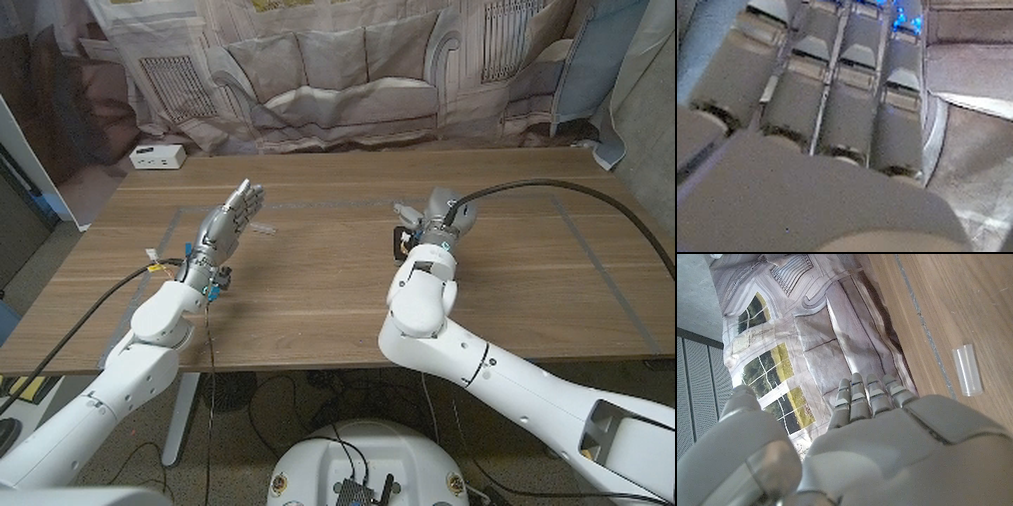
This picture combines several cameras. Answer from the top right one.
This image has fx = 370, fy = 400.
Query: Please tell me the depth of pixel [977, 153] as seen from the camera. I need it in cm. Return JSON.
Result: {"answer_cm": 58.2}
Query: Tell me the distance from the viewpoint to pixel [950, 93]. I need it in cm. Return JSON.
Result: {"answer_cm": 56.4}
Query: dist pixel [980, 204] to pixel [950, 93]? I need it in cm. Return JSON.
Result: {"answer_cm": 16.0}
Query: Distance of pixel [980, 204] from the lens? I need it in cm. Return JSON.
Result: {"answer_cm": 56.7}
Query: Estimate the real-world distance between pixel [938, 69] and pixel [977, 153]. I need it in cm. Return JSON.
Result: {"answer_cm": 13.9}
